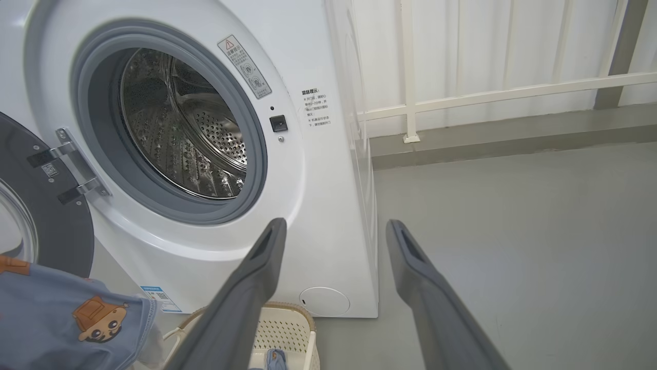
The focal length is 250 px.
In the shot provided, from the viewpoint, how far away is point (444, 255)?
0.644 m

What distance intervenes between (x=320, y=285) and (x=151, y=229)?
34.8 cm

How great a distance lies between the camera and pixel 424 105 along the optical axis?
3.376 ft

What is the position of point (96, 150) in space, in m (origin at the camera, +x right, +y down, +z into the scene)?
(-0.380, -0.056, 0.409)

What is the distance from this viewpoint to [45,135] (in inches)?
15.52

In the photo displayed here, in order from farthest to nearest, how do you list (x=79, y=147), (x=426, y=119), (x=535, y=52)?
(x=426, y=119)
(x=535, y=52)
(x=79, y=147)

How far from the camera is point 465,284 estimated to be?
563 millimetres

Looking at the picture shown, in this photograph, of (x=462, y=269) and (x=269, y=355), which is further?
(x=462, y=269)

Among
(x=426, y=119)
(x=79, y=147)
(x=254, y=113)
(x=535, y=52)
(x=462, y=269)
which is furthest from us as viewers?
(x=426, y=119)

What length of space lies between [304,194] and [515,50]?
40.61 inches

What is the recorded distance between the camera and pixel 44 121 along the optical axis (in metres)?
0.385

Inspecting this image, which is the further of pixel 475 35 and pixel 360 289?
pixel 475 35

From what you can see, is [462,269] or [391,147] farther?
[391,147]

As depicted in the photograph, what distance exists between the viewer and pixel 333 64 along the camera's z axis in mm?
281

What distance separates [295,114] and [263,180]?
0.126m

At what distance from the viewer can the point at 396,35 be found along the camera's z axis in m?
0.936

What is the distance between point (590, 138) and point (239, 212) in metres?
1.237

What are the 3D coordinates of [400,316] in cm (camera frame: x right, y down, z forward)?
(15.8, 27.8, 53.1)

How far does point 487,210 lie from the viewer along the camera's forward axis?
0.752m

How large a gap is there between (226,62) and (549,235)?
0.809 m

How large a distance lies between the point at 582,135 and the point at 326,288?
3.616 feet

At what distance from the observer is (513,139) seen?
95.5 cm

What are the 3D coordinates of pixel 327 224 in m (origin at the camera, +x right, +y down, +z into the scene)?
(0.002, 0.063, 0.397)
